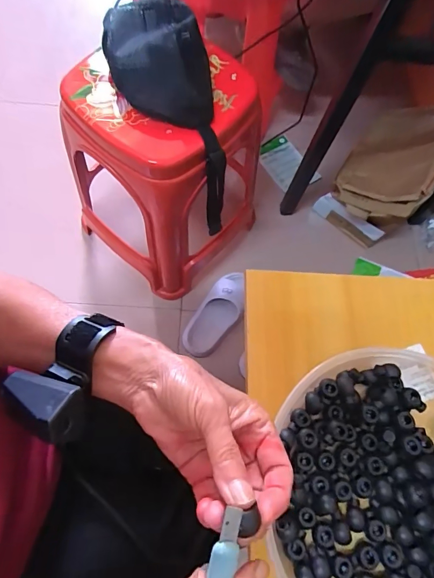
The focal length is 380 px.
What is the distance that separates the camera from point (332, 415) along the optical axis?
1.139ft

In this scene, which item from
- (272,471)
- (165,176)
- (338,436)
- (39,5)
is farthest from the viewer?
(39,5)

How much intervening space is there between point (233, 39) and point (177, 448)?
103.4cm

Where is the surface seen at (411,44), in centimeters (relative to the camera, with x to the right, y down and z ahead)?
(28.0, -35.4, 52.2)

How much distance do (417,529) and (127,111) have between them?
0.565 metres

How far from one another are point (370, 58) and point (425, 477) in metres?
0.546

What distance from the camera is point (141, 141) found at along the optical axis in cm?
54.3

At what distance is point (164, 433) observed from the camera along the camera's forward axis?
0.263 meters

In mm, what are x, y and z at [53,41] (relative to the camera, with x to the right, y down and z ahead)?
(-553, -840, 1179)

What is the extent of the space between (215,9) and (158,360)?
53.03 inches

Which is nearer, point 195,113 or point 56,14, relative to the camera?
point 195,113

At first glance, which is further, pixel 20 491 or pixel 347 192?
pixel 347 192

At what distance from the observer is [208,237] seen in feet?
2.483

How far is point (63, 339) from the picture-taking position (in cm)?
28.3

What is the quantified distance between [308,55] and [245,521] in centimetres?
100.2

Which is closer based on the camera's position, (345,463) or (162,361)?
(162,361)

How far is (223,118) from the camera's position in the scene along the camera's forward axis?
0.552 m

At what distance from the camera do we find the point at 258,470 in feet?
0.833

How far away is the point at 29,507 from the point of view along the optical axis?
1.197 ft

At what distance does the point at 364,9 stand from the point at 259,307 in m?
0.770

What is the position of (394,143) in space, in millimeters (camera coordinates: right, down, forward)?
(433, -361, 910)

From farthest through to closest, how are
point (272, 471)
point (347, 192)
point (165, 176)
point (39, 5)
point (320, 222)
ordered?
1. point (39, 5)
2. point (320, 222)
3. point (347, 192)
4. point (165, 176)
5. point (272, 471)

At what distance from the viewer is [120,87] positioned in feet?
1.723
